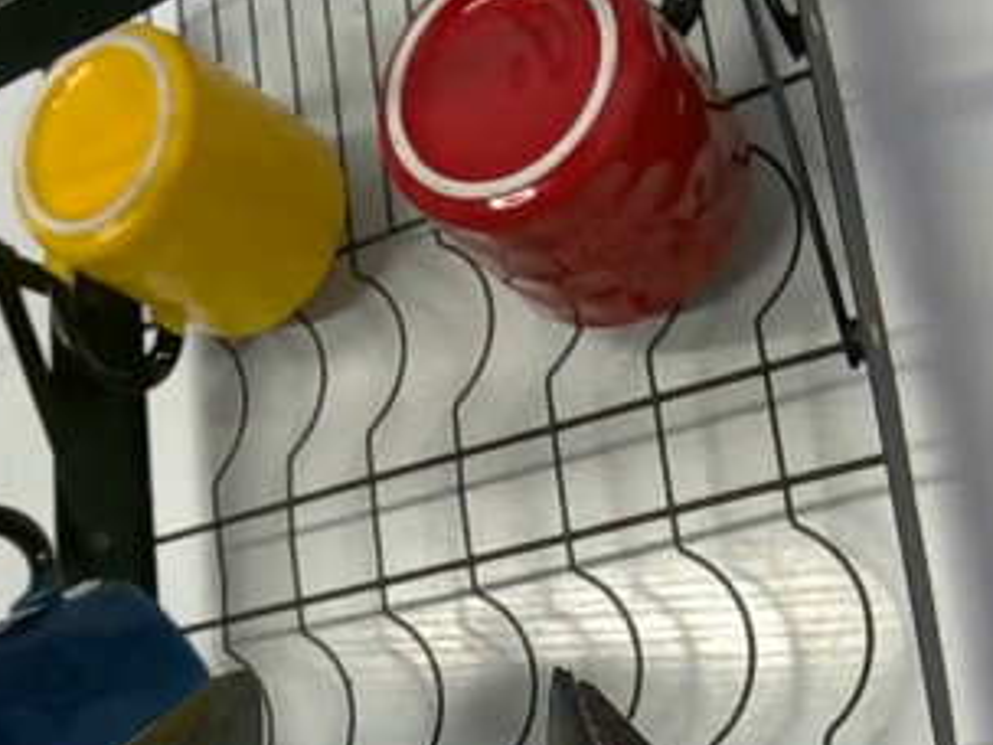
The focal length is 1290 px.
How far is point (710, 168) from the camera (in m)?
0.368
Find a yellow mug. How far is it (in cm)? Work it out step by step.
Location: (174, 184)
Endpoints: (36, 102), (315, 285)
Size in the image = sqrt((315 - 36)^2 + (285 - 102)^2) = 334 px
Real size: about 11.3 cm
Depth = focal length * real size / size in the image = 1290 * 11.3 / 334 = 43.6 cm
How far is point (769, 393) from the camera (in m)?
0.400
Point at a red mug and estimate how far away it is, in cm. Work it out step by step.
Location: (560, 132)
Endpoints: (389, 168), (718, 95)
Size in the image = sqrt((718 - 389)^2 + (168 - 95)^2) = 337 px
Real size: about 9.4 cm
Depth = focal length * real size / size in the image = 1290 * 9.4 / 337 = 36.0 cm
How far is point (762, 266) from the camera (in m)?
0.406
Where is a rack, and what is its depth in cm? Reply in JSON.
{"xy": [429, 495], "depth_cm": 46.3}
